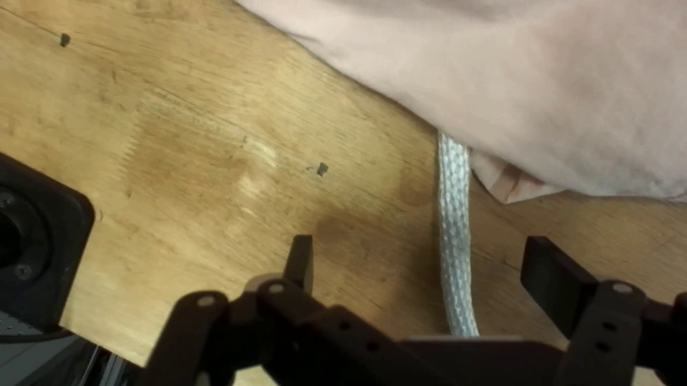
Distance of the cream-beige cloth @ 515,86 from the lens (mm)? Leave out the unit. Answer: 152
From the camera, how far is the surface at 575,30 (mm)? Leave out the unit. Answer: 144
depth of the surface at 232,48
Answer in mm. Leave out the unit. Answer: 182
